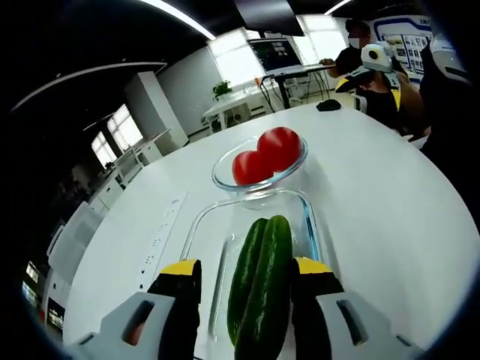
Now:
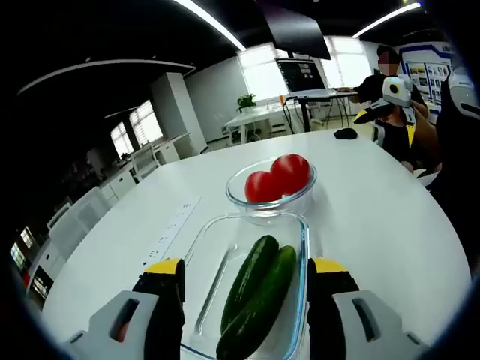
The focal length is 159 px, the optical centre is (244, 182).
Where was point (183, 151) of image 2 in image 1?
[165, 148]
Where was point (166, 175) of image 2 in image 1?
[151, 175]
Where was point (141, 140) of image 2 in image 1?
[122, 146]
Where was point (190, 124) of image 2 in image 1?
[169, 121]
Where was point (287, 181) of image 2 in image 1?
[277, 157]
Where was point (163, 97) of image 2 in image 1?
[137, 98]
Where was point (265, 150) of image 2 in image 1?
[247, 132]
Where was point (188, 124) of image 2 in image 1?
[166, 121]
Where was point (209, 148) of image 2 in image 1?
[191, 141]
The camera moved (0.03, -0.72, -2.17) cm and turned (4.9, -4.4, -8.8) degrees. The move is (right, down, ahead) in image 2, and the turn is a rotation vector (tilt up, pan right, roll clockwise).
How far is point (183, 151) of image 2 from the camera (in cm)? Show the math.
In image 1: (165, 148)
Lens distortion: too large to triangulate
Depth by eye ≈ 381.6 cm
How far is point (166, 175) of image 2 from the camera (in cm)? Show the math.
In image 1: (151, 175)
Lens distortion: too large to triangulate
Depth by eye ≈ 73.4 cm
